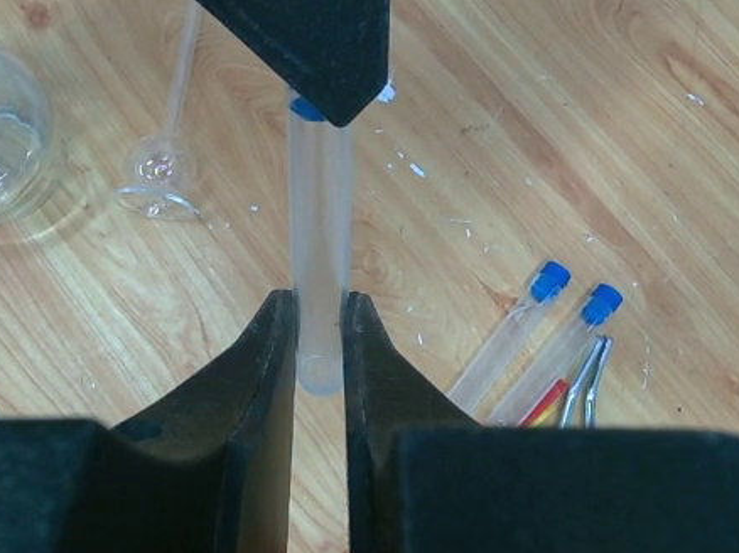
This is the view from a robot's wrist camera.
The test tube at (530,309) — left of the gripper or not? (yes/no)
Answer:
no
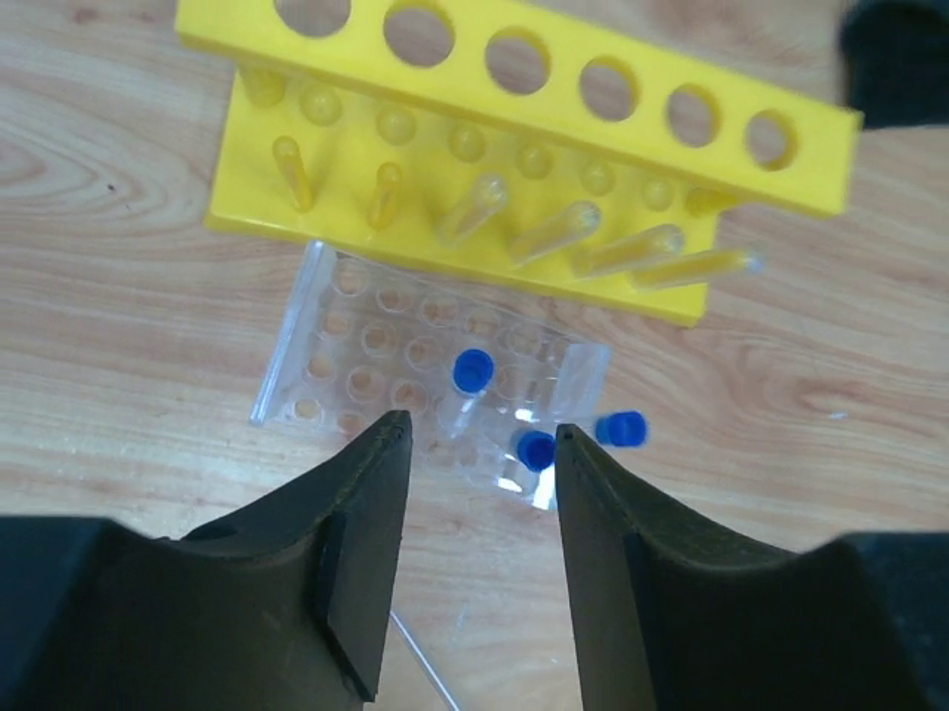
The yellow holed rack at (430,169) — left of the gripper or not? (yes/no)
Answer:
yes
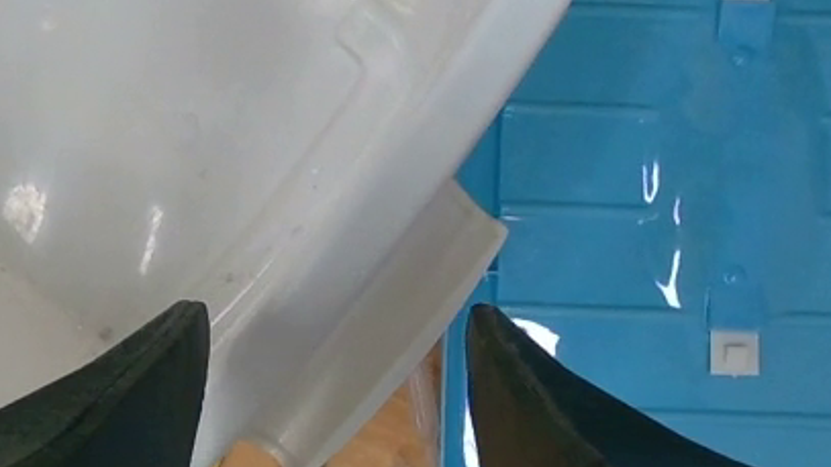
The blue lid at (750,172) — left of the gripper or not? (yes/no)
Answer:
no
